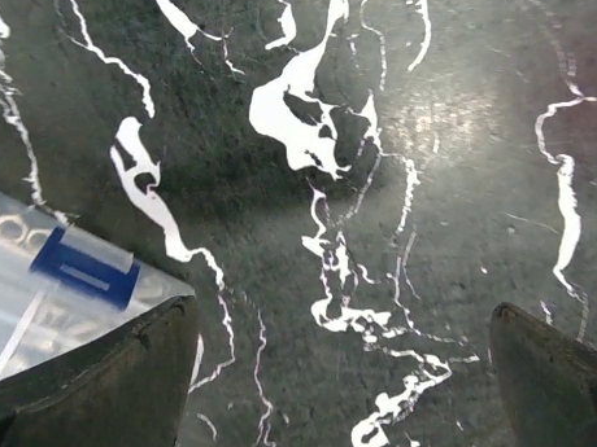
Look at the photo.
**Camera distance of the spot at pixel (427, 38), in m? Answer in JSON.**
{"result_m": 0.175}

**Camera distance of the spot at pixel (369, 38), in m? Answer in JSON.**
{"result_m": 0.174}

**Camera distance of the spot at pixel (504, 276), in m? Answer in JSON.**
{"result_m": 0.216}

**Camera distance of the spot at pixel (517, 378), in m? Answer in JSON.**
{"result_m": 0.121}

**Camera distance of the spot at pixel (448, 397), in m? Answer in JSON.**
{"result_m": 0.240}

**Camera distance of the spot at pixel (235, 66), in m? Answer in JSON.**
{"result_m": 0.174}

